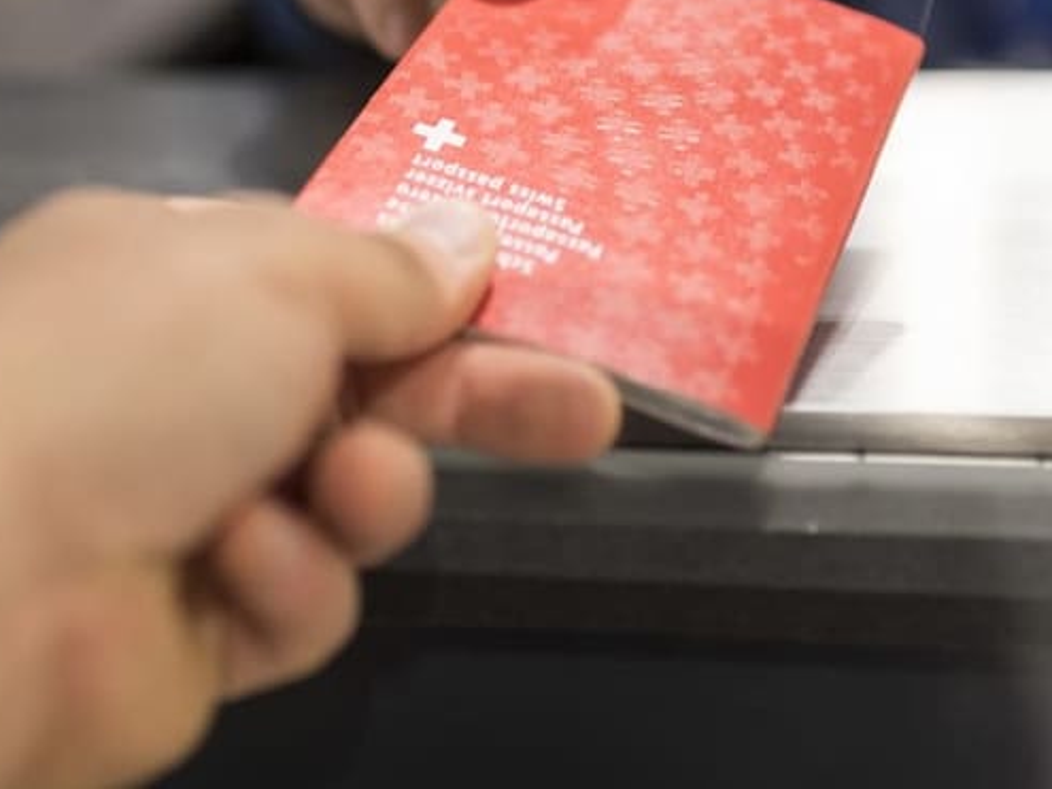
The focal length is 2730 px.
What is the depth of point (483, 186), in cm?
47.4
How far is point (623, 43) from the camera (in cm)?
50.4
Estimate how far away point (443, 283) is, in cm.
43.9
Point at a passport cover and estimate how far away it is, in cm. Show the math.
Position in the image: (642, 169)
Endpoints: (362, 113), (855, 211)
Span in pixels = sqrt((855 - 362)^2 + (211 - 113)^2) = 503 px
Actual span: about 8.8 cm
Depth = focal length * actual span / span in pixels = 2730 * 8.8 / 503 = 47.8 cm
